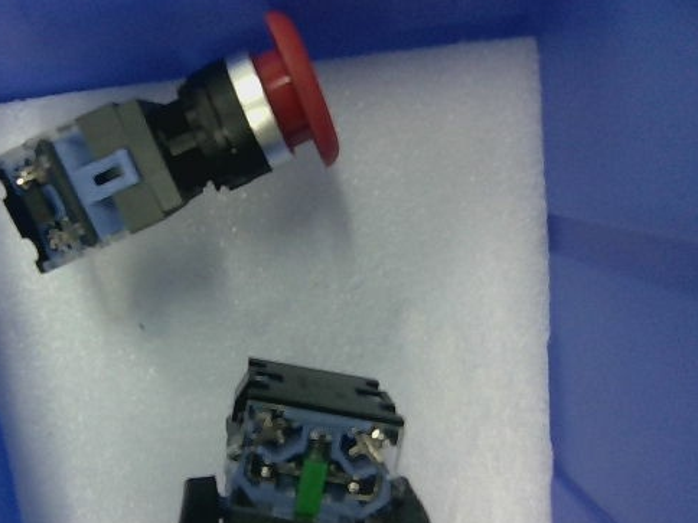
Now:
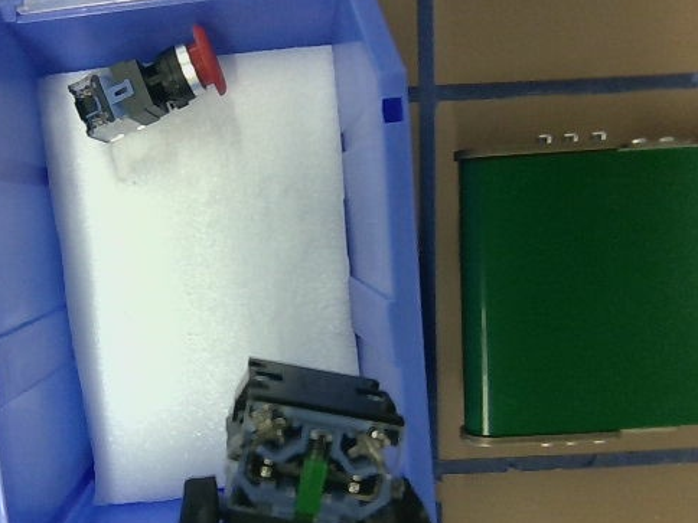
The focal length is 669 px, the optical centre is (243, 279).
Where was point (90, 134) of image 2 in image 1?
[46, 269]
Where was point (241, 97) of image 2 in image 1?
[351, 147]
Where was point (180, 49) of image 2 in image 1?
[240, 67]
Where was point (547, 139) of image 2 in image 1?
out of view
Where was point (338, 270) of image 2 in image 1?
[532, 469]
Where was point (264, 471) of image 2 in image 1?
moved
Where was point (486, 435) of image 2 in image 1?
out of view
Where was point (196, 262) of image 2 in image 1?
hidden
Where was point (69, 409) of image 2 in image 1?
out of view
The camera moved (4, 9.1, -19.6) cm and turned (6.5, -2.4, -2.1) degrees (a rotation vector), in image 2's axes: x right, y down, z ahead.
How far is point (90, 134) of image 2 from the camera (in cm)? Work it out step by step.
Same point in image 1: (46, 269)
Lens distortion: small
Without the rotation = (46, 269) rotated by (-6.5, 2.4, 2.1) degrees = (74, 338)
Parallax in y = 338 - 134 = 204 px
Pixels from centre = 338 - 279 = 59 px
Depth = (focal length × move down - pixels from centre × move ahead) / parallax = (669 × 9.1 - 59 × (-19.6)) / 204 = (6087.9 - (-1156.4)) / 204 = 7244.3 / 204 = 35.5 cm
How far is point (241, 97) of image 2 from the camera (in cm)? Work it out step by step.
Same point in image 1: (351, 147)
Lens distortion: small
Without the rotation = (351, 147) rotated by (-6.5, 2.4, 2.1) degrees = (381, 228)
Parallax in x = 381 - 241 = 140 px
Pixels from centre = 381 - 243 = 138 px
Depth = (focal length × move right - pixels from centre × move ahead) / parallax = (669 × 4 - 138 × (-19.6)) / 140 = (2676 - (-2704.8)) / 140 = 5380.8 / 140 = 38.4 cm
